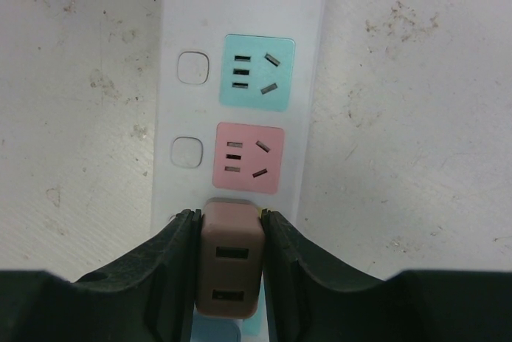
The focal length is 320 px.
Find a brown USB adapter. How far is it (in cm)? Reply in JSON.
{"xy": [233, 236], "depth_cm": 12.1}
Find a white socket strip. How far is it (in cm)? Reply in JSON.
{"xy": [198, 21], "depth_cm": 15.2}
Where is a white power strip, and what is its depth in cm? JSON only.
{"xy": [237, 77], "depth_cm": 15.6}
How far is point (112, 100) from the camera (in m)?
0.19
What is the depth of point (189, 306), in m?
0.12
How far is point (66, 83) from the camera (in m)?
0.19
